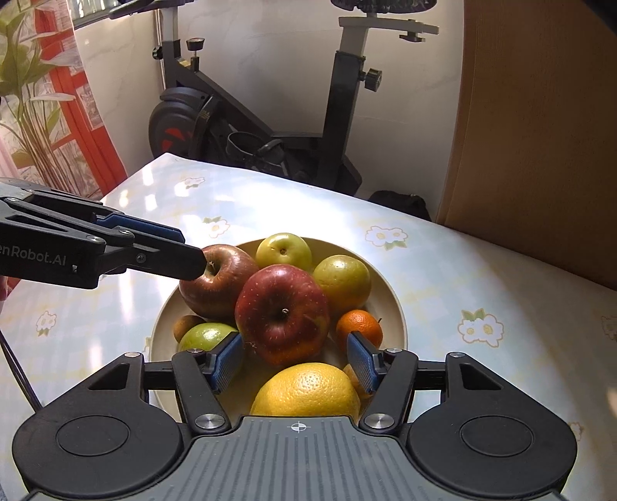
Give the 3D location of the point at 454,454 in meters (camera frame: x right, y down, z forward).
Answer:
(0.031, 0.036, 0.041)

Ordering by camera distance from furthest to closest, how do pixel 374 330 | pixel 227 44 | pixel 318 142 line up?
1. pixel 227 44
2. pixel 318 142
3. pixel 374 330

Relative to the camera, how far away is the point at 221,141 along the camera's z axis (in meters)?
0.83

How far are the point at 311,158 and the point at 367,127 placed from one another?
29.5 centimetres

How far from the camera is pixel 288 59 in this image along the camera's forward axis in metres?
0.80

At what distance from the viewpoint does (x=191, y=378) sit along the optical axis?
0.08 metres

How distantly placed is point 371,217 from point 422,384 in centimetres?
25.8

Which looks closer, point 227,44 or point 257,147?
point 257,147

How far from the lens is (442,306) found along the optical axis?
0.23 meters

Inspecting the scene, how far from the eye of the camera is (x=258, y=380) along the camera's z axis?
0.21 m

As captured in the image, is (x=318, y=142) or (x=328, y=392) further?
(x=318, y=142)

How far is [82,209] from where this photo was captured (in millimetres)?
138

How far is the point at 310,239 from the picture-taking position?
0.26m

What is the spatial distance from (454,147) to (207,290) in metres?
0.28

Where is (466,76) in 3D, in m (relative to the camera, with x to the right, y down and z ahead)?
(0.164, -0.185, 0.192)

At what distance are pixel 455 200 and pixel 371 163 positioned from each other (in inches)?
29.07

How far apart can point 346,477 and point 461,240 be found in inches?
12.12

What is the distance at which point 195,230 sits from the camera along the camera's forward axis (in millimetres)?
342

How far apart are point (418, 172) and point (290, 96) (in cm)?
53.2

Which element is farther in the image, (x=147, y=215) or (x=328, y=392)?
(x=147, y=215)

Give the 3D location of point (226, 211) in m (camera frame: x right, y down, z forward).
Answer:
(-0.089, -0.076, 0.359)

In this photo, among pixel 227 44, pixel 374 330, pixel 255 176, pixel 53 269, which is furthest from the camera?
pixel 227 44

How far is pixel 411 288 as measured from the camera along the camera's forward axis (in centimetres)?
24.9
